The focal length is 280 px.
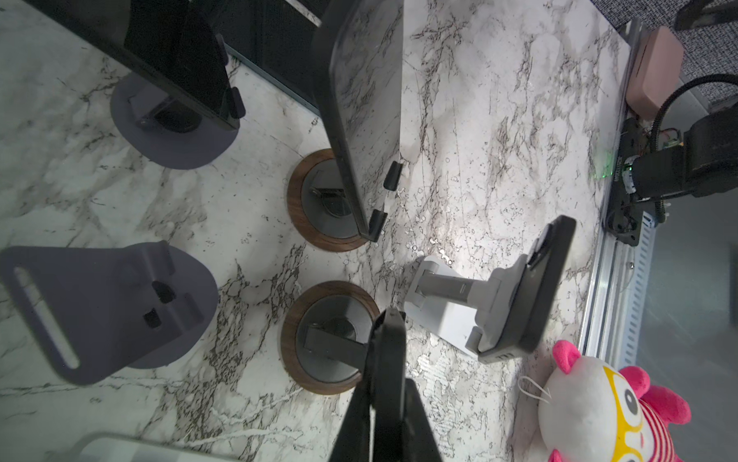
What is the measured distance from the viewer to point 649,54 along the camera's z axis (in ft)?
1.507

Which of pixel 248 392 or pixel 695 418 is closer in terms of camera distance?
pixel 248 392

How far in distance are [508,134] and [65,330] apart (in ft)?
1.383

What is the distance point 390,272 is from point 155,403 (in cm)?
21.0

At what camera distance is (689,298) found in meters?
0.468

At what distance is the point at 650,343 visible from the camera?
415mm

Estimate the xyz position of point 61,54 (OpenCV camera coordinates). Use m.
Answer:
(-0.223, -0.119, 0.214)

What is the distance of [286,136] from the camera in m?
0.262

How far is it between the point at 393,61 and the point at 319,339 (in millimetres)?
184

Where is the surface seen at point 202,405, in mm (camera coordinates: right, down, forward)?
(-129, 127, 215)

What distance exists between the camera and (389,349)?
75mm

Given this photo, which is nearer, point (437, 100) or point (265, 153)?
point (265, 153)

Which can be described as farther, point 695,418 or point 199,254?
point 695,418

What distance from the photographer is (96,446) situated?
187mm

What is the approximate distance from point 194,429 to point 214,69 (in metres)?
0.244

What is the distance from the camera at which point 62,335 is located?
0.110m

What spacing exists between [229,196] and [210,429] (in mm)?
174

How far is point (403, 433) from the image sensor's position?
69 millimetres

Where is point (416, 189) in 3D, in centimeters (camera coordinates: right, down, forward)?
(5.4, -4.2, 30.3)

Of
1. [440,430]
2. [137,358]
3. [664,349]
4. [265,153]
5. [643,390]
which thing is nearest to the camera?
[137,358]

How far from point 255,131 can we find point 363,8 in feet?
0.638

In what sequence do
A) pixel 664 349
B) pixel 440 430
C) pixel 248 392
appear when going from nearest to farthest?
pixel 248 392, pixel 440 430, pixel 664 349

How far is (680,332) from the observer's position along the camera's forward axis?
1.470 feet
